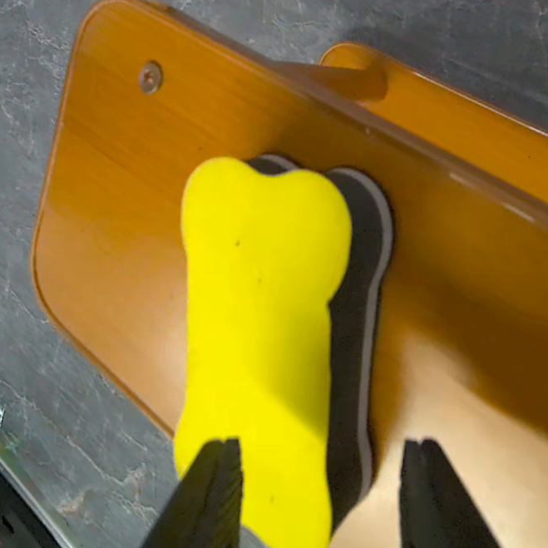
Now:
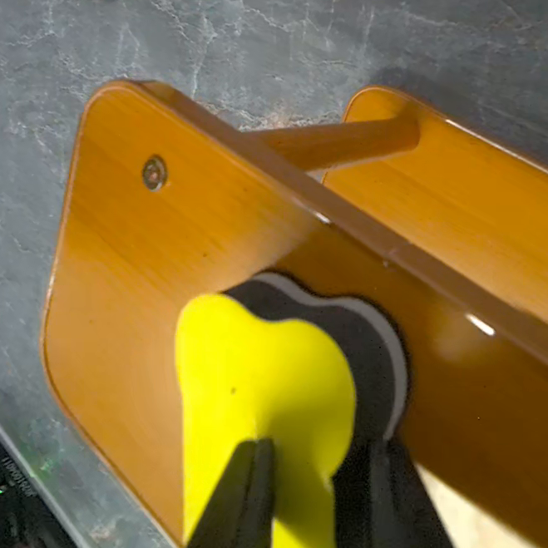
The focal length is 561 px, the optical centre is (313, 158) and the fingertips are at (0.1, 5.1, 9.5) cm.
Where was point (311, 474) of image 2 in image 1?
[308, 303]
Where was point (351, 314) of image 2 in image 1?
[343, 175]
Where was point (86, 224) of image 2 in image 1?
[81, 136]
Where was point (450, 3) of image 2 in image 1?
out of view
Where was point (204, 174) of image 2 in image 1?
[199, 72]
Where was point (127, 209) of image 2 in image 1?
[122, 117]
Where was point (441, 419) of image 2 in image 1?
[424, 263]
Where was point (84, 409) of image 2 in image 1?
[77, 320]
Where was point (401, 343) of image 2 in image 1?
[387, 202]
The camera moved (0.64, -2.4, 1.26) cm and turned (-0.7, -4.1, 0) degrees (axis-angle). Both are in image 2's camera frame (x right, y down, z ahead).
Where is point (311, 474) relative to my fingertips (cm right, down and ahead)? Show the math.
Same point in image 1: (308, 303)
Lens distortion: small
Without the rotation = (308, 303) rotated by (0.7, 4.1, 0) degrees = (348, 296)
Shift in y = 296 - 474 = -178 px
Pixels from centre = 296 - 158 = 138 px
Depth = (focal length * move down - pixels from centre * move ahead) / shift = (561 * (-2.4) - 138 * 1.26) / (-178) = (-1346.4 - 173.88) / (-178) = -1520.28 / (-178) = 8.5 cm
Right of the camera: about 0.0 cm
Down from the camera: about 4.5 cm
Offset = (right, down, depth) - fingertips = (0.0, 4.5, 8.5) - (0.1, 5.1, 9.5) = (-0.1, -0.6, -1.0) cm
Is that point where the fingertips would close? yes
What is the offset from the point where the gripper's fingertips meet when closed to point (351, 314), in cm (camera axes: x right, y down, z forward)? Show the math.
Same point in image 1: (343, 175)
Lens distortion: small
Without the rotation = (343, 175) rotated by (0.7, 4.1, 0) degrees = (383, 168)
Shift in y = 168 - 314 = -146 px
Pixels from centre = 168 - 158 = 10 px
Depth = (focal length * move down - pixels from centre * move ahead) / shift = (561 * (-2.4) - 10 * 1.26) / (-146) = (-1346.4 - 12.6) / (-146) = -1359 / (-146) = 9.3 cm
Right of the camera: about 0.6 cm
Down from the camera: about 2.4 cm
Offset = (right, down, depth) - fingertips = (0.6, 2.4, 9.3) - (0.1, 5.1, 9.5) = (0.5, -2.7, -0.2) cm
Is that point where the fingertips would close? no
